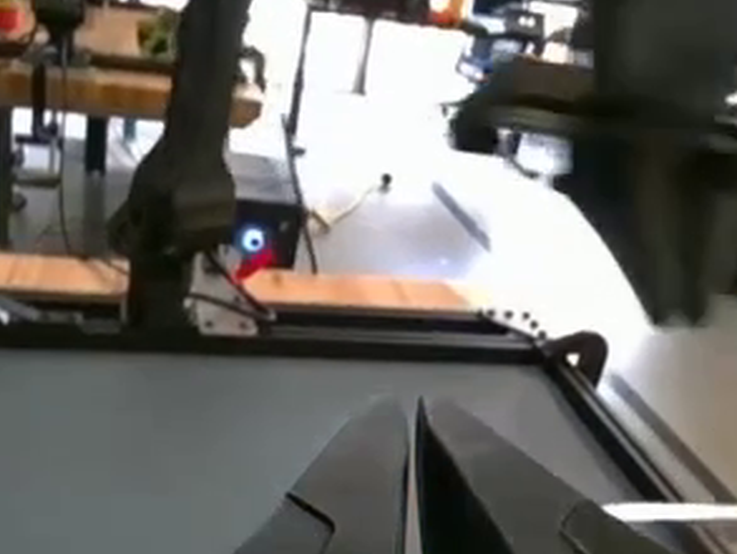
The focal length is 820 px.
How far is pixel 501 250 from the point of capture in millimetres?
3333

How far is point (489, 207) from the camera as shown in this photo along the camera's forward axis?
383.6 cm

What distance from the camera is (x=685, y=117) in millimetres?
321

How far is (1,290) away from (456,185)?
11.264ft

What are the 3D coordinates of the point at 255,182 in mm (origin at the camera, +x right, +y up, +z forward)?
(-287, 238, 2074)

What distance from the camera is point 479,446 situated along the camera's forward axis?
86mm

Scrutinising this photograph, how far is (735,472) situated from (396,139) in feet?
8.573

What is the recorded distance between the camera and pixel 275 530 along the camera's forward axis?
69mm

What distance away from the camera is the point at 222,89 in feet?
1.983

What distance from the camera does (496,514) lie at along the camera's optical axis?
0.071 m

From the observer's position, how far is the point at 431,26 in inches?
147.98

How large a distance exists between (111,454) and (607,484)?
362mm

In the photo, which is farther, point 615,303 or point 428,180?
point 428,180

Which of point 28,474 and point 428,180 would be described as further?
point 428,180

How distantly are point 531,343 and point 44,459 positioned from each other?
17.70 inches

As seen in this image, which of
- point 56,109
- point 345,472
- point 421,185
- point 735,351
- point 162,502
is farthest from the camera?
point 421,185

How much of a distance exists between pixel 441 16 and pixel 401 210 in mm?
918

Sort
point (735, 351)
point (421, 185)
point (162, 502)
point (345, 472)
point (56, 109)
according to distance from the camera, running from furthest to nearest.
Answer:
1. point (421, 185)
2. point (735, 351)
3. point (56, 109)
4. point (162, 502)
5. point (345, 472)

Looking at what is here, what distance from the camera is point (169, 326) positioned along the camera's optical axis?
684 millimetres

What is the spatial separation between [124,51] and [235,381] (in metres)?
1.195

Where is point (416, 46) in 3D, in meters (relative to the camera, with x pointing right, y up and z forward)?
(0.248, 1.198, 4.307)

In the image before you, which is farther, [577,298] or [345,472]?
[577,298]

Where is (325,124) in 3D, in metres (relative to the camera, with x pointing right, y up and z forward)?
(-0.215, 0.759, 4.113)
